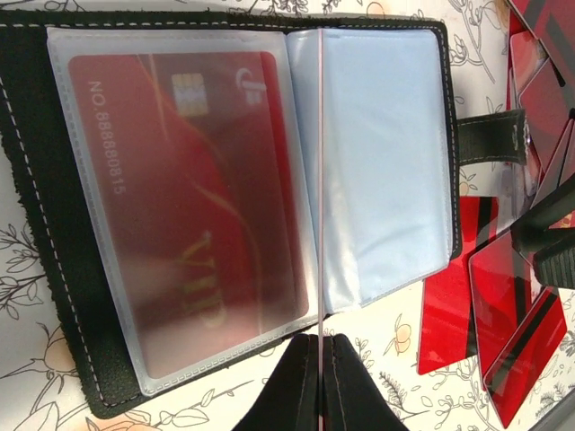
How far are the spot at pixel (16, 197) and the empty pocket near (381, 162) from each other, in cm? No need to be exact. It comes to 11 centimetres.
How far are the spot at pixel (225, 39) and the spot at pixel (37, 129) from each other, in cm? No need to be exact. It comes to 5 centimetres.
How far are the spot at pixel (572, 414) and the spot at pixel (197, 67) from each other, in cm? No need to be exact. It comes to 35 centimetres.
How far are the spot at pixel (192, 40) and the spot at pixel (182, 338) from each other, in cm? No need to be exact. It comes to 8 centimetres.
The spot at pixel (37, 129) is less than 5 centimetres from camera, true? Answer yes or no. no
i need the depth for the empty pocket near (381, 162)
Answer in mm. I'd estimate 137 millimetres.
